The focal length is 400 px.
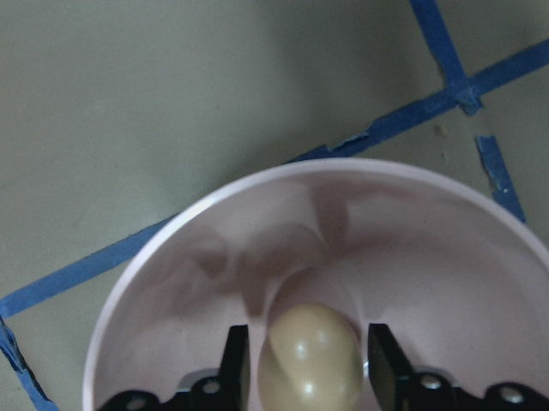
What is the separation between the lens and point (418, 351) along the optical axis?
0.562 feet

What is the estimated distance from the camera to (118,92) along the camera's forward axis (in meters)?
0.170

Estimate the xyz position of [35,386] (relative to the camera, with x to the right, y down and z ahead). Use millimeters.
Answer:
(-116, 87, 189)

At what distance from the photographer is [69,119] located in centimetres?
17.1

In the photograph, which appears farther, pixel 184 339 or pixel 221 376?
pixel 184 339

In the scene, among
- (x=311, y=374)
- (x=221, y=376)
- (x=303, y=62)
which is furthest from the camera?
(x=303, y=62)

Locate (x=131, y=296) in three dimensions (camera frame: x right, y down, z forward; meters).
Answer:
(-0.044, 0.027, 0.118)

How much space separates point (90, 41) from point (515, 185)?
0.194 m

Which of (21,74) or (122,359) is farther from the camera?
(21,74)

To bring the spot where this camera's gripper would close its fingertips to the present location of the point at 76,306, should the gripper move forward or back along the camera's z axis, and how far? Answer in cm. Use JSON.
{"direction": "forward", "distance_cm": 2.3}

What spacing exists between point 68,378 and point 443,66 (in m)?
0.222

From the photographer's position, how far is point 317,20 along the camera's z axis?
0.165m

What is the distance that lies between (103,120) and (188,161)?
4.0cm

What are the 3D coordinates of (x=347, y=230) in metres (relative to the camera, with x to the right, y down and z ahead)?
(0.029, 0.011, 0.163)

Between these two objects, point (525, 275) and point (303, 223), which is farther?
point (303, 223)

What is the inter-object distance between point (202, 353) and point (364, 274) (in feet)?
0.250

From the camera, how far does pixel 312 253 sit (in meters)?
0.172

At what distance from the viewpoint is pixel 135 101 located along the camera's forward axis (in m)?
0.170

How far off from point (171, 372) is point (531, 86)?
0.619 ft

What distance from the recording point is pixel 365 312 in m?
0.175

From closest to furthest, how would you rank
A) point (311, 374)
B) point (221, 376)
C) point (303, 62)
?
point (221, 376) < point (311, 374) < point (303, 62)

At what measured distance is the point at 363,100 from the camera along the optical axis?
0.558 ft

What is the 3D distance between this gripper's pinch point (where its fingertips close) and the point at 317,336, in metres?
0.015

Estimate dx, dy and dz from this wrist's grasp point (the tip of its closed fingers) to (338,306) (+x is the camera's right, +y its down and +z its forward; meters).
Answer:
(0.015, -0.014, 0.014)

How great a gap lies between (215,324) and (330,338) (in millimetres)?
50

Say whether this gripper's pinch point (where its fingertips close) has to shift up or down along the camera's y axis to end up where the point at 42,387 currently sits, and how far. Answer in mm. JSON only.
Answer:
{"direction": "down", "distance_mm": 29}

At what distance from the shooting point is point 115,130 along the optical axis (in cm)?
17.2
